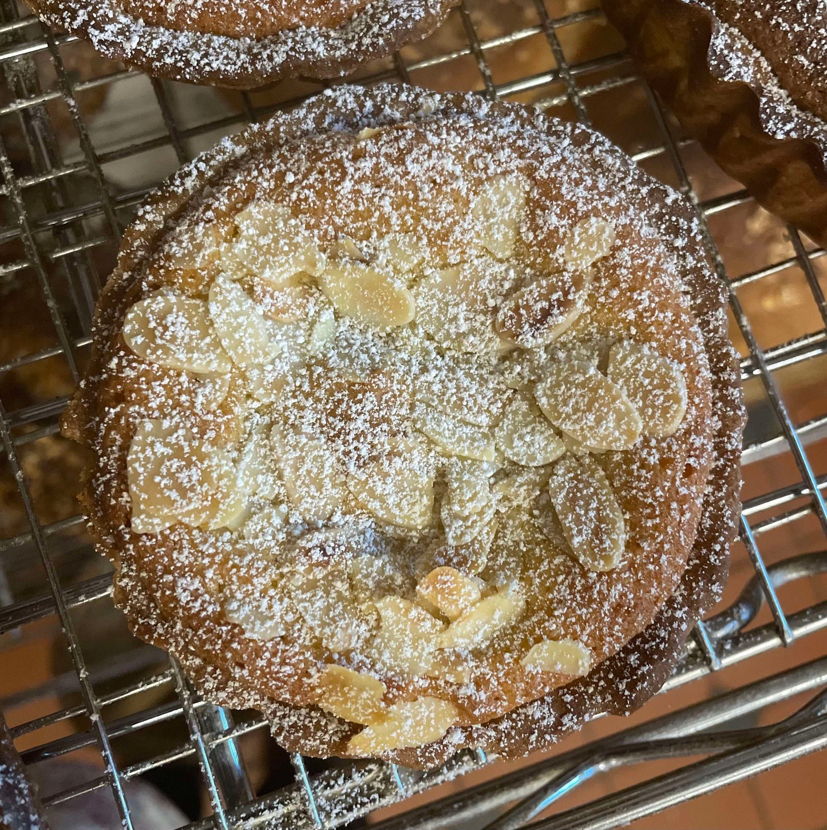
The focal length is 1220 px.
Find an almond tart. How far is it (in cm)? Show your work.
Position in the image: (411, 424)
Endpoints: (247, 130), (585, 718)
Size in pixels = sqrt((585 - 247)**2 + (718 - 130)**2) = 678 px
Real size ~ 10.7 cm
Depth = focal length * real size / size in pixels = 1220 * 10.7 / 678 = 19.3 cm
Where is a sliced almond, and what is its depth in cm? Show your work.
Position in the image: (588, 512)
Endpoints: (566, 455), (609, 569)
Size in pixels = sqrt((609 - 566)**2 + (569 - 455)**2) = 122 px
Real size ~ 1.9 cm
Depth = focal length * real size / size in pixels = 1220 * 1.9 / 122 = 19.0 cm
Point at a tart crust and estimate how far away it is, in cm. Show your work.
Position in the image: (227, 643)
Endpoints: (73, 399), (735, 514)
Size in pixels = sqrt((735 - 73)**2 + (514 - 399)**2) = 672 px
Real size ~ 11.1 cm
Depth = focal length * real size / size in pixels = 1220 * 11.1 / 672 = 20.2 cm
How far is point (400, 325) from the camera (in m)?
0.194
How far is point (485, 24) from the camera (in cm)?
25.4
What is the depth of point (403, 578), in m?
0.191
